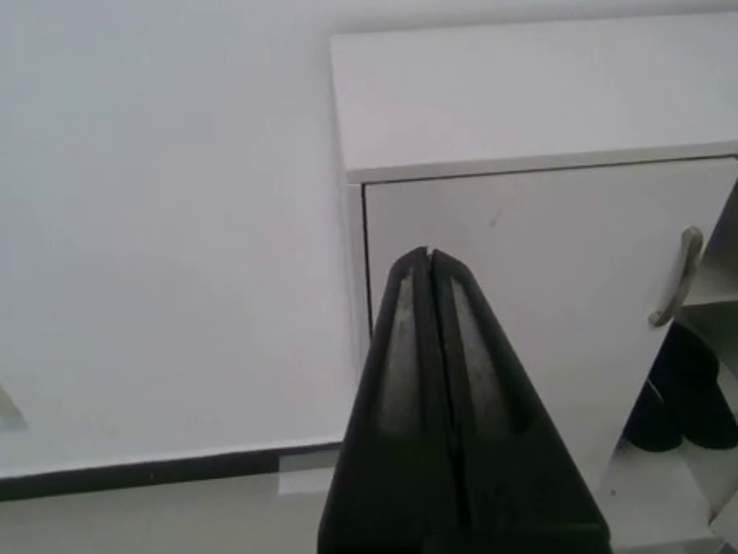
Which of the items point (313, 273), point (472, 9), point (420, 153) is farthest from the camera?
point (313, 273)

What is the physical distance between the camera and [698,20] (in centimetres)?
55.0

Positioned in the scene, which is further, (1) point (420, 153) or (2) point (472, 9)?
(2) point (472, 9)

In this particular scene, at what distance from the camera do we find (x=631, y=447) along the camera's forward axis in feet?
2.92

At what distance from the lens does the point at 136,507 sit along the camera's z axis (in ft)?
3.27

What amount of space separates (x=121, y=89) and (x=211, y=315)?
323 mm

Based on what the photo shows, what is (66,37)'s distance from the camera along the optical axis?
549 millimetres

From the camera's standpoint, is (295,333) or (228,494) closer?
(295,333)

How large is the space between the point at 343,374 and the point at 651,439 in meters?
0.45

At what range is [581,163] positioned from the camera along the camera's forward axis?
339mm

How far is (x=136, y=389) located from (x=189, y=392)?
8.0 cm

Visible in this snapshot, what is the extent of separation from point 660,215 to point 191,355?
2.214 ft

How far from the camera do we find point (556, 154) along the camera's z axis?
33.3 centimetres

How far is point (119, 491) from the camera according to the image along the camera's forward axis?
1021 mm

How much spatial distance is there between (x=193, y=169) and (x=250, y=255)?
0.13 metres

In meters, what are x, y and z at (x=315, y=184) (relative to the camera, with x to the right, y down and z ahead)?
(-0.064, -0.110, 0.668)

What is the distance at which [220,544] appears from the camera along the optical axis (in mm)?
945

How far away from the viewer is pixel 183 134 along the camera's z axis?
618 millimetres

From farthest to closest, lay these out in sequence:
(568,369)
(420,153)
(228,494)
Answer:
(228,494)
(568,369)
(420,153)

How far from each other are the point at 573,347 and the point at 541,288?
0.267 feet

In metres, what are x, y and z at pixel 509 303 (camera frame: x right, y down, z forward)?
(0.105, 0.020, 0.409)

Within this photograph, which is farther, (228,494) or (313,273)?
(228,494)

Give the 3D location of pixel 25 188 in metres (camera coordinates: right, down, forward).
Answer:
(-0.392, -0.101, 0.642)
